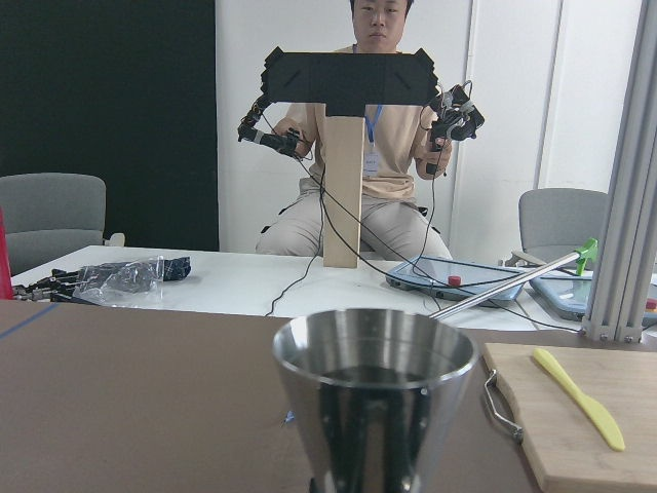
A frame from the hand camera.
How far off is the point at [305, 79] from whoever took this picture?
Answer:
118.9 cm.
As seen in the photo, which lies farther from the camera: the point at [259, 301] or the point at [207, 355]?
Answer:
The point at [259, 301].
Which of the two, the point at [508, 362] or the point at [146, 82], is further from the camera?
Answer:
The point at [146, 82].
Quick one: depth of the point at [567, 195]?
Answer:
205.9 cm.
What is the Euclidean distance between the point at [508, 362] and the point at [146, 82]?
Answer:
235.1 cm.
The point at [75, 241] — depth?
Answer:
210.6 cm.
